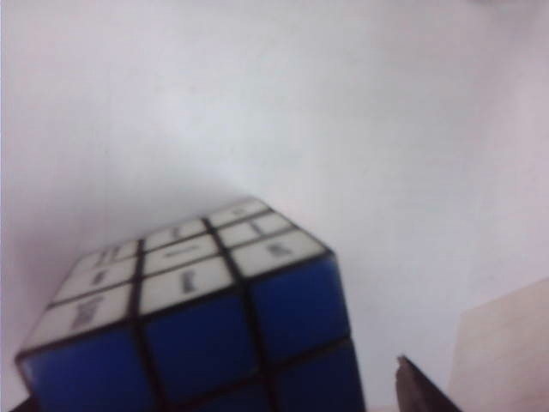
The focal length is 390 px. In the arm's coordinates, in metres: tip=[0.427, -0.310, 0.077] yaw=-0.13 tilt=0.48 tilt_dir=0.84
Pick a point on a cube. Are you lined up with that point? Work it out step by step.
Cube: pixel (214, 312)
Going straight down, the gripper lands at: (243, 363)
Gap right in the image ~ -0.010 m
Gap up in the image ~ 0.023 m
Image right, in the arm's axes = (cos(yaw), sin(yaw)) = (cos(-0.13), sin(-0.13)) = (0.992, -0.130)
Image up, in the arm's axes = (-sin(yaw), cos(yaw)) = (0.130, 0.992)
Move = gap right * image right + gap up * image up = -0.010 * (0.992, -0.130) + 0.023 * (0.130, 0.992) = (-0.007, 0.024) m
Goal = tip + move = (0.427, -0.310) + (-0.007, 0.024) = (0.420, -0.286) m
Length of the move = sqrt((-0.007)**2 + 0.024**2) = 0.025 m
Lined up (within 0.02 m)? 0.025 >= 0.02, so no
